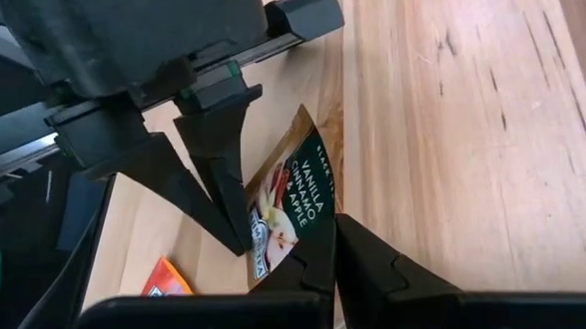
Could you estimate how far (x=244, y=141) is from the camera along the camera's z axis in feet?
0.638

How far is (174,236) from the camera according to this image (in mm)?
206

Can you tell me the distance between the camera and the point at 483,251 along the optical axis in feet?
0.326

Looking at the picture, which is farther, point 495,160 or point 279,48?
point 279,48

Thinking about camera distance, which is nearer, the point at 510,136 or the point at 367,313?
the point at 367,313

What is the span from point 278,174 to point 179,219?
9.0 centimetres

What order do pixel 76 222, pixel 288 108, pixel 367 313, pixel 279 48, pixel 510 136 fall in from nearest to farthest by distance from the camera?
pixel 367 313
pixel 510 136
pixel 279 48
pixel 288 108
pixel 76 222

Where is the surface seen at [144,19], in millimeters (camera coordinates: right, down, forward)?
(-37, -36, 82)

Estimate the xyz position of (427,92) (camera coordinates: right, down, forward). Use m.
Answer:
(0.055, -0.030, 0.130)

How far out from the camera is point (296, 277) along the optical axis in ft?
0.205

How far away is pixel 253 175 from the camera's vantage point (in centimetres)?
17.5

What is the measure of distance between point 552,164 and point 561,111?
0.018 m

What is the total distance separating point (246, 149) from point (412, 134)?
0.322ft

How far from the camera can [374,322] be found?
62 mm

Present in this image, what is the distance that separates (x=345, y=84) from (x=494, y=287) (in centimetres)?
10.7

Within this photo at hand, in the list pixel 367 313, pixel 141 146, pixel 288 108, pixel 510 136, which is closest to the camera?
pixel 367 313

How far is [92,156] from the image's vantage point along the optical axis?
11.8cm

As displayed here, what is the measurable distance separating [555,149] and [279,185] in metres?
0.105

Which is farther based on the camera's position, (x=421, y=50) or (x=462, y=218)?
(x=421, y=50)

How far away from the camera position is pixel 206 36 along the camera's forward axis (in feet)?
0.285

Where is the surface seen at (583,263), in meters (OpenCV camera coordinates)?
(0.080, 0.027, 0.084)

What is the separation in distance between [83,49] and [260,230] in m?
0.103

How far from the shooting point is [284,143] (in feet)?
0.529
